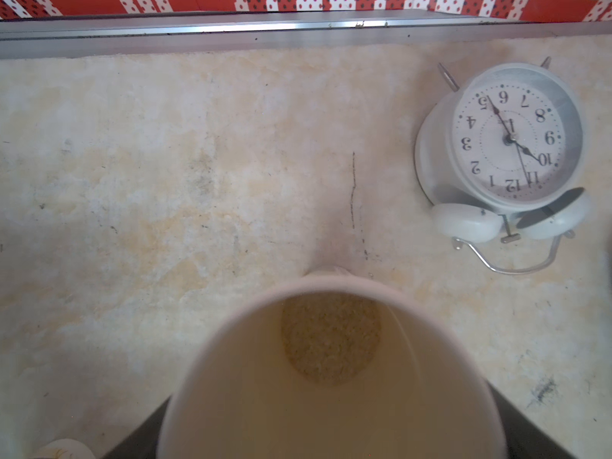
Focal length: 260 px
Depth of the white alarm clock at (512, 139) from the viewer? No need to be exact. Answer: Approx. 7 in
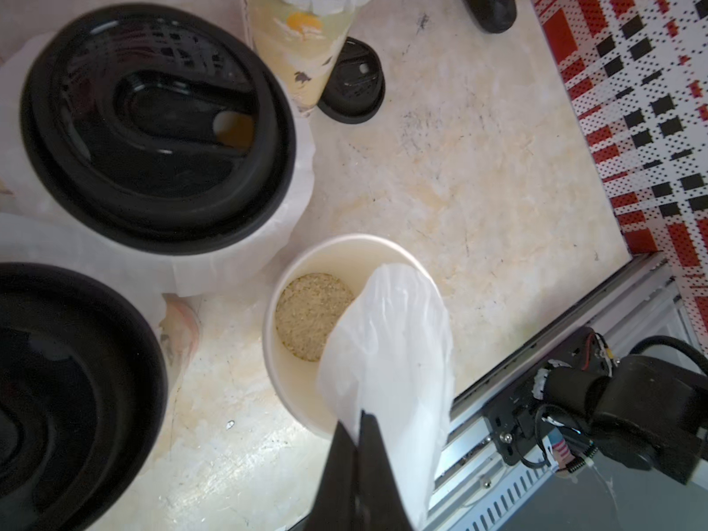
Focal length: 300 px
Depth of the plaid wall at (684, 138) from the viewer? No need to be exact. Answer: Approx. 16 in
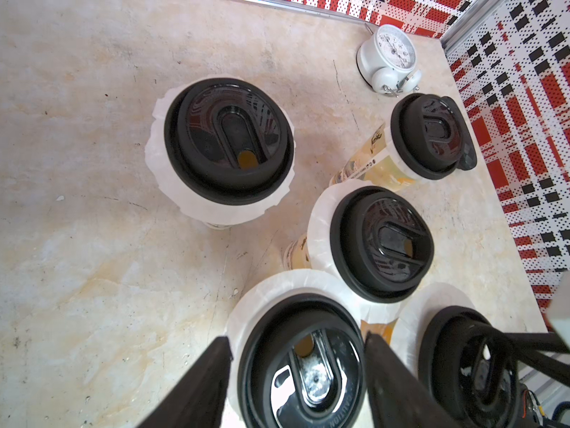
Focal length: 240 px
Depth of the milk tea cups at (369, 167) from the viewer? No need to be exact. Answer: Approx. 11 in
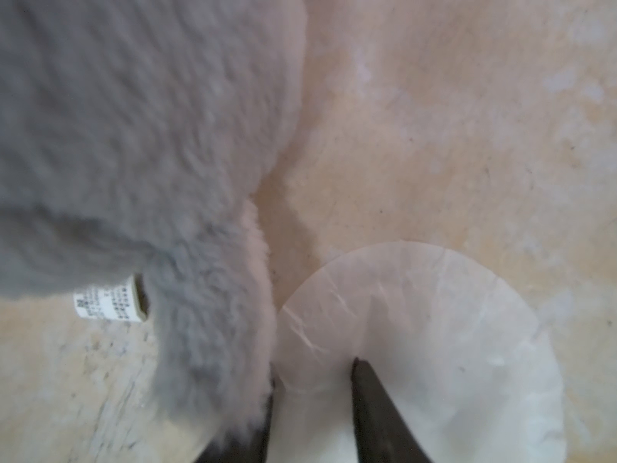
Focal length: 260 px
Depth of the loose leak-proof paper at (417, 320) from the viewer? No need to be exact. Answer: Approx. 3 in
